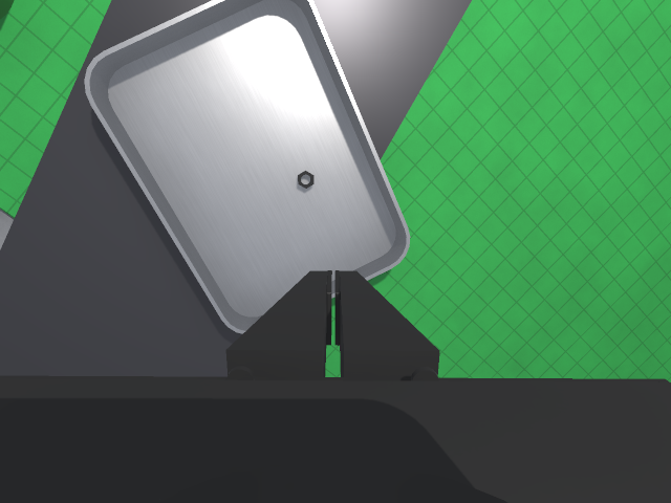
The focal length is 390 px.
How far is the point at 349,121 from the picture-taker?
32.1cm

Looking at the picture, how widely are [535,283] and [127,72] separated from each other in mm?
405

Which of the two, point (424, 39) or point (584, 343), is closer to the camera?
point (424, 39)

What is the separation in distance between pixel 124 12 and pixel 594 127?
407mm

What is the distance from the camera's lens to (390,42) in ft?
1.03

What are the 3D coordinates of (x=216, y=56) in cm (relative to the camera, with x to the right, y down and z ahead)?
(-9.1, -14.9, 29.6)

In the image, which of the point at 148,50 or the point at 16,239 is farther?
the point at 16,239

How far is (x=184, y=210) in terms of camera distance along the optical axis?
0.32 m

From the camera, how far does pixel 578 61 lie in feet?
1.12

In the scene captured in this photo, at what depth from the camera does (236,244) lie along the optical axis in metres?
0.33

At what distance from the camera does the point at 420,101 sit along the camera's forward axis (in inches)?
13.01

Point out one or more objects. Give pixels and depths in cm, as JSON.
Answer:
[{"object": "tray", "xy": [244, 147], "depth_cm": 31.4}, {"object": "nut", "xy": [300, 176], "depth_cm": 31.9}]

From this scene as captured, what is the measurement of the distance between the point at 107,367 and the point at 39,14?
281 mm

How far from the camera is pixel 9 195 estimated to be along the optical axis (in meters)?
0.30

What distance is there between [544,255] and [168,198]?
1.155ft

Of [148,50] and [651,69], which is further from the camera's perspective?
[651,69]

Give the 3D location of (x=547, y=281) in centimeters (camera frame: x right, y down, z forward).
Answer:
(21.4, 3.0, 39.0)

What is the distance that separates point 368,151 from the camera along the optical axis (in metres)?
0.31
